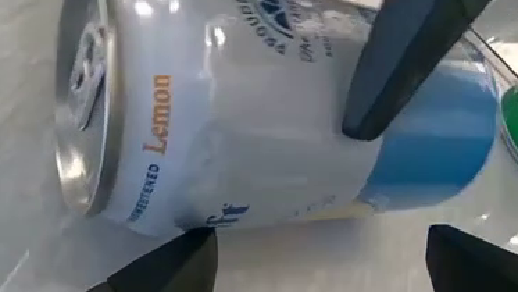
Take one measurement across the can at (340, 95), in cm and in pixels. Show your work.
True size ≈ 12.2 cm
Endpoints: (56, 95), (495, 95)
Size in the image = 495 - 56 = 439 px
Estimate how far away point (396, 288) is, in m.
0.18
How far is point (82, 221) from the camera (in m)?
0.12
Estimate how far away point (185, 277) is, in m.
0.08
